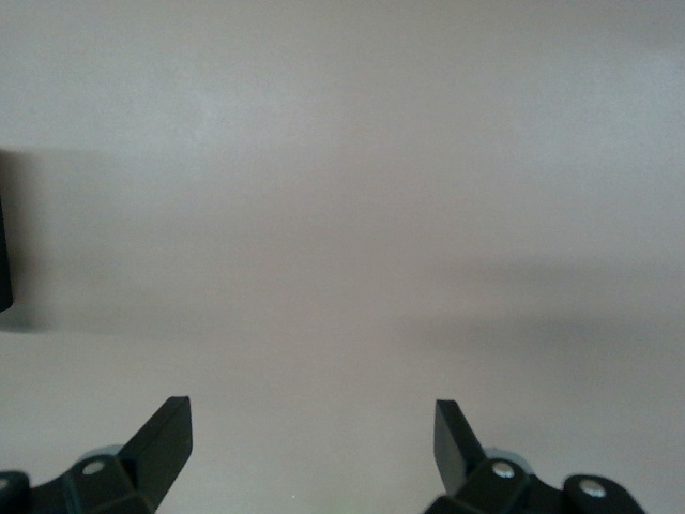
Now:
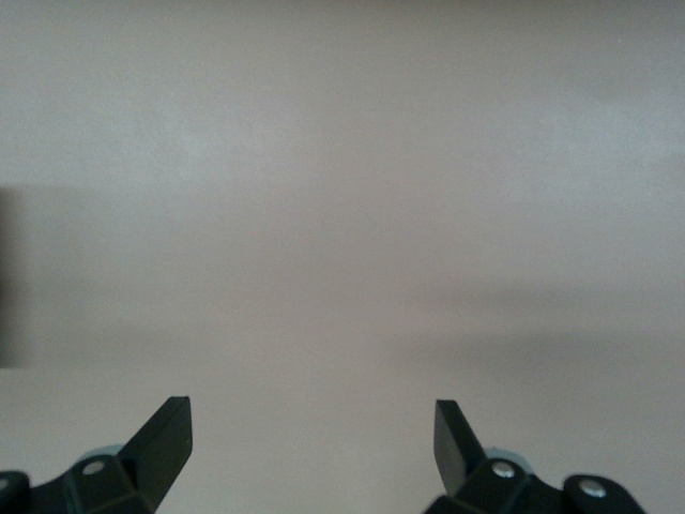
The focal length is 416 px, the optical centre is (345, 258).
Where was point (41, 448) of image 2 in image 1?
[68, 410]
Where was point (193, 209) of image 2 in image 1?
[210, 172]
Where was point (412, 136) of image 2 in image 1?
[439, 92]
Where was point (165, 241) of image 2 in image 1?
[182, 206]
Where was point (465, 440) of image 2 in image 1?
on the gripper
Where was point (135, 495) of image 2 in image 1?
on the gripper
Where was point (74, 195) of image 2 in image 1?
[90, 159]
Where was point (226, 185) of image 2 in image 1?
[243, 147]
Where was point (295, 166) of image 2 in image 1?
[315, 126]
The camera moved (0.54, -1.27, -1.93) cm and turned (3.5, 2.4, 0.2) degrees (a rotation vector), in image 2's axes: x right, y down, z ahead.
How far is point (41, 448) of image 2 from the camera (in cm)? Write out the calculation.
Match in image 1: (68, 410)
Lens distortion: small
With the camera's turn undone = (68, 410) rotated by (-3.5, -2.4, -0.2) degrees = (35, 446)
Shift in x = 35 - 41 = -6 px, too small to triangulate
Estimated depth ≈ 59.5 cm
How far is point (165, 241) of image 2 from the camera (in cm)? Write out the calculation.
Match in image 1: (182, 206)
Lens distortion: small
With the camera's turn undone = (182, 206) rotated by (-3.5, -2.4, -0.2) degrees = (162, 232)
Shift in y = 232 - 241 = -9 px, too small to triangulate
Estimated depth ≈ 55.1 cm
